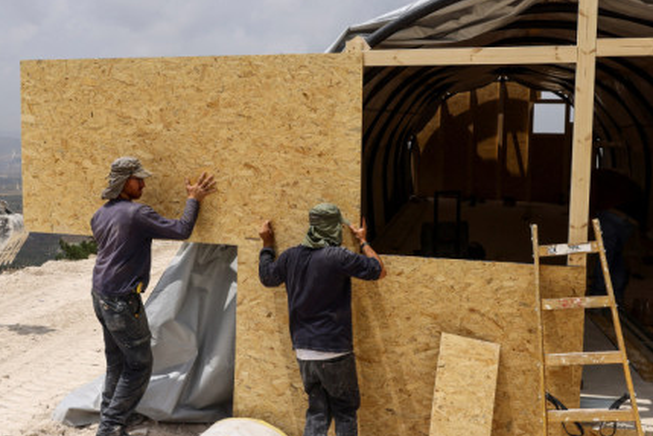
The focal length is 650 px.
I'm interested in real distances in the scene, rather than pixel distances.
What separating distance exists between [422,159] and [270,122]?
42.1 ft

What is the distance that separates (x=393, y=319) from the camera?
18.8 ft

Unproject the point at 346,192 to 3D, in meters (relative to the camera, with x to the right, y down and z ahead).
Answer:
(0.16, -0.22, 5.68)

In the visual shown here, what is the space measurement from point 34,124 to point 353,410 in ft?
13.6

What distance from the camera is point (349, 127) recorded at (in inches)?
221

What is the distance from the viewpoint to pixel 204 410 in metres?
6.54

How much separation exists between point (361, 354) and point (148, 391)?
223cm

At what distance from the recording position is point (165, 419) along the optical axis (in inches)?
252

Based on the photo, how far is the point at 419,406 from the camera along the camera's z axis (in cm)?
581

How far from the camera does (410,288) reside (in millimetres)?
5677

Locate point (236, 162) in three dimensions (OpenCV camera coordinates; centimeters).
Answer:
(-83, -51, 590)

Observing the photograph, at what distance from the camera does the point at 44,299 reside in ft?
40.8

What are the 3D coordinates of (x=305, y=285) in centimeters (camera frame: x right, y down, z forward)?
(-18, 54, 527)

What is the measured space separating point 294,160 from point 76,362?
4.92 metres

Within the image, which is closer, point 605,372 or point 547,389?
point 547,389

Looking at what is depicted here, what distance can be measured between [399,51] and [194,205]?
2.24m

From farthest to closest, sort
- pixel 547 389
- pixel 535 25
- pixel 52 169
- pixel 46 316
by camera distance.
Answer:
1. pixel 46 316
2. pixel 535 25
3. pixel 52 169
4. pixel 547 389

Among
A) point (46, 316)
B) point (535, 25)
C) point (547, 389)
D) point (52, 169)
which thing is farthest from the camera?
point (46, 316)

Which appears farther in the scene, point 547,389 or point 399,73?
point 399,73

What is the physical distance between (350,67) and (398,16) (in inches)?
42.4

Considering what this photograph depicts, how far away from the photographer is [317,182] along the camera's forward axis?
573 centimetres

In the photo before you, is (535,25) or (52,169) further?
(535,25)

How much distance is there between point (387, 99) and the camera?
417 inches
